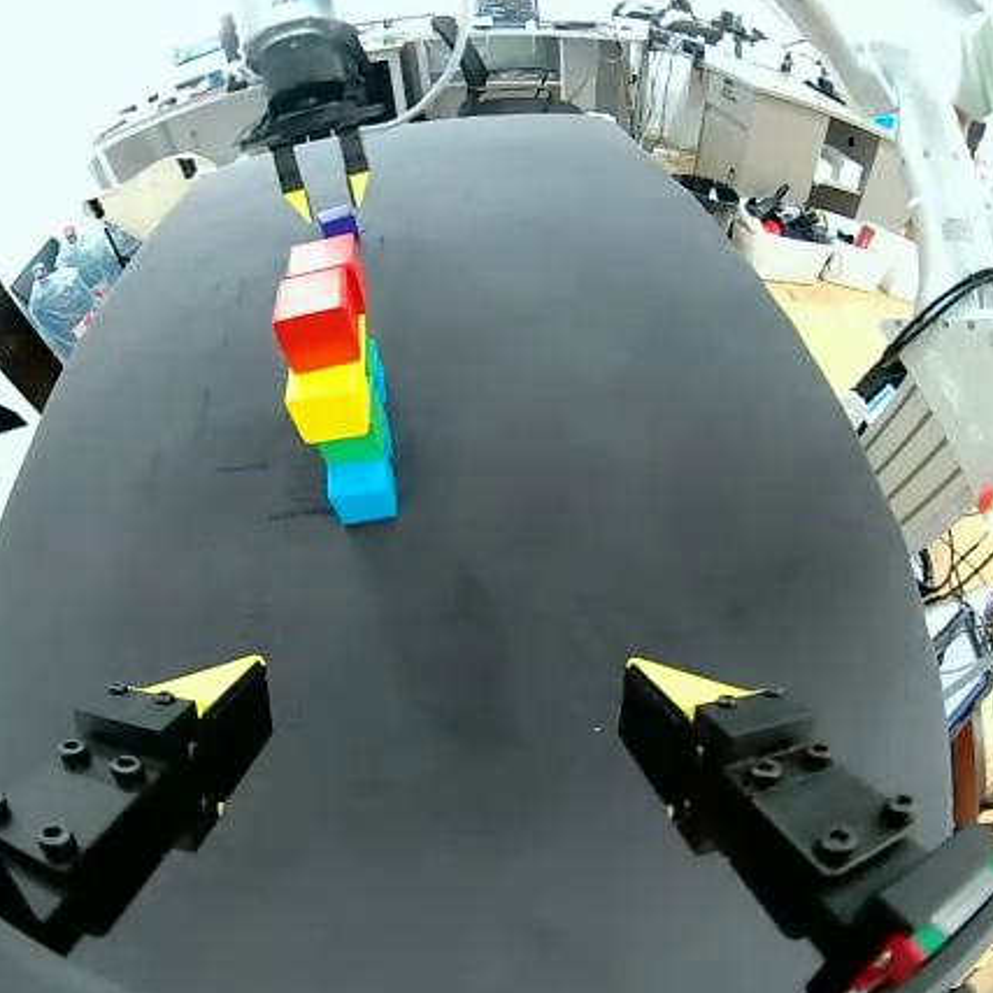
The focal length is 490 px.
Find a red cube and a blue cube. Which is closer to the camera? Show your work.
Red cube: pixel (315, 319), depth ≈ 18.2 cm
Blue cube: pixel (361, 487), depth ≈ 24.1 cm
Compare the depths: 18.2 < 24.1
Answer: red cube
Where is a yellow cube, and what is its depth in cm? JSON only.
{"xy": [331, 401], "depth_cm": 19.7}
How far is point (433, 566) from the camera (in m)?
0.246
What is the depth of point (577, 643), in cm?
21.7
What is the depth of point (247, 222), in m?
0.485
